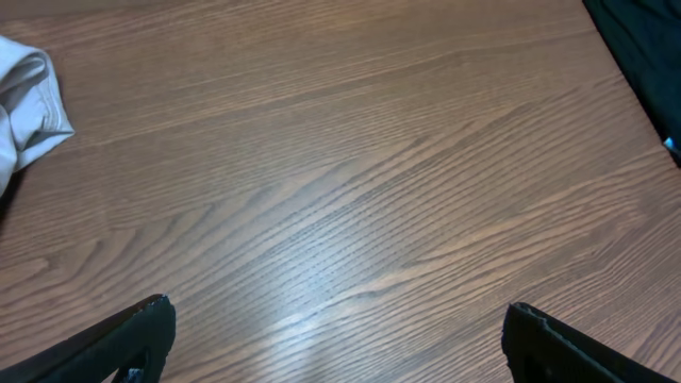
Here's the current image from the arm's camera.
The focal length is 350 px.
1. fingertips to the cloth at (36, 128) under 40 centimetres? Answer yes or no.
Yes
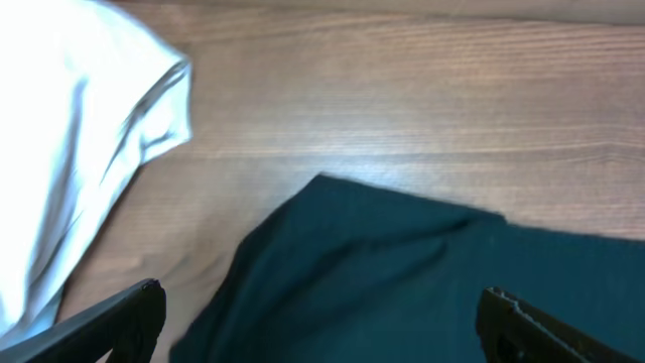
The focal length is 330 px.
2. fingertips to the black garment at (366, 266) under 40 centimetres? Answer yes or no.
Yes
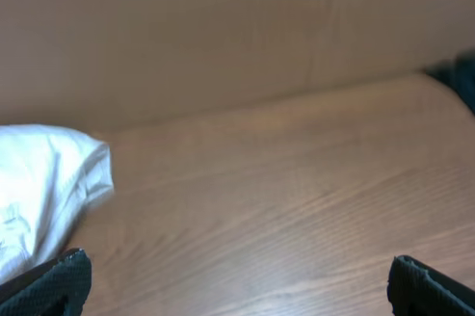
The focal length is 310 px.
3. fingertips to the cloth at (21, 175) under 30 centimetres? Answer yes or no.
No
